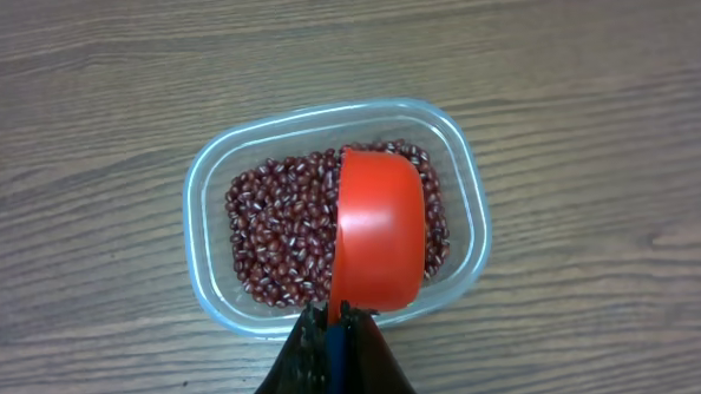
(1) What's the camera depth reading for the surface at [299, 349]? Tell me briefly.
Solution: Depth: 7.1 cm.
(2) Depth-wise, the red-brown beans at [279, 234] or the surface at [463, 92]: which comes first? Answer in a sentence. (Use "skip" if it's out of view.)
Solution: The red-brown beans at [279, 234] are nearer.
